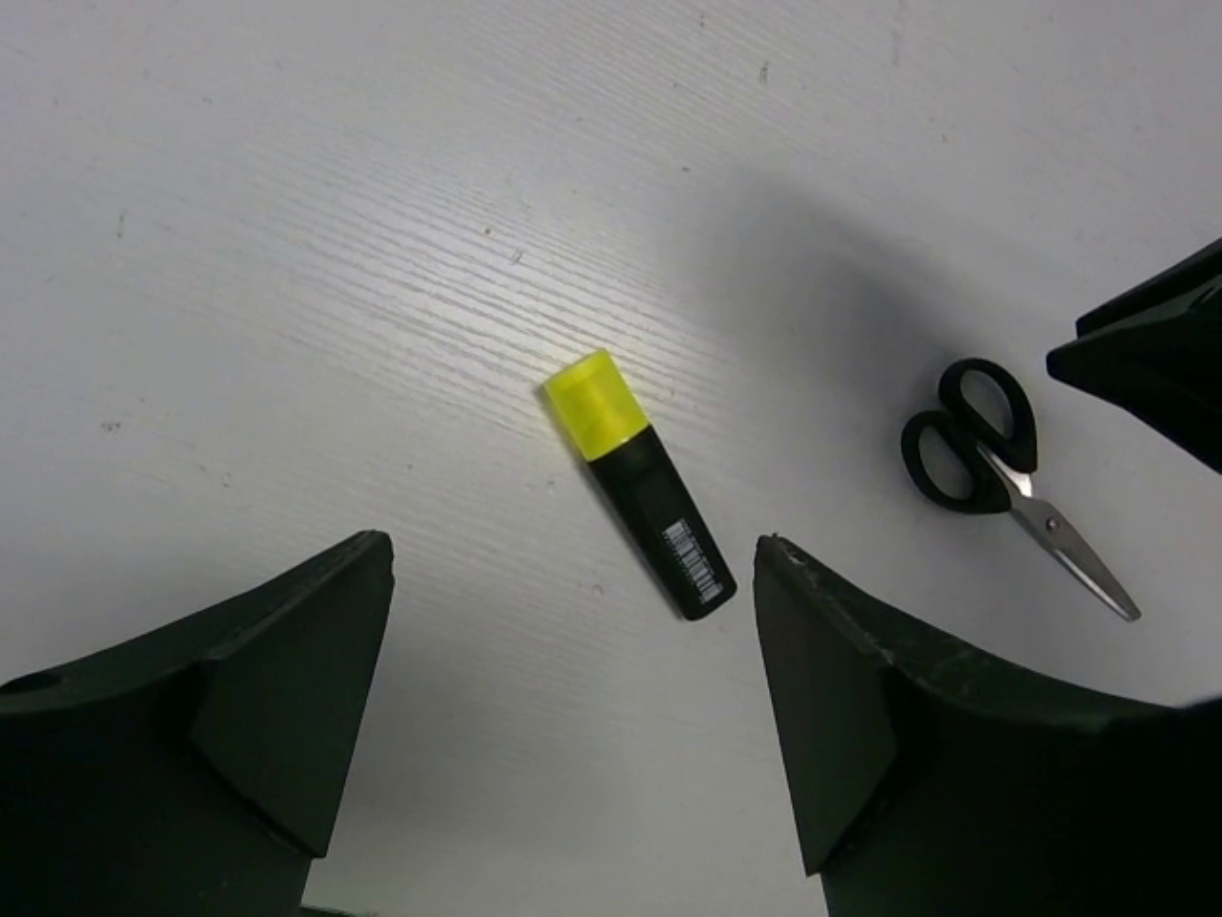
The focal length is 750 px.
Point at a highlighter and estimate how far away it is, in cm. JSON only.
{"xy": [604, 421], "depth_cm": 26.4}
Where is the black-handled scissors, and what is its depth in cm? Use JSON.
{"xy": [999, 459], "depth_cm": 32.1}
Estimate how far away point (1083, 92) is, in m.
0.34
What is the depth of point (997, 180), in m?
0.32
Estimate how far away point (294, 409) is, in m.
0.25
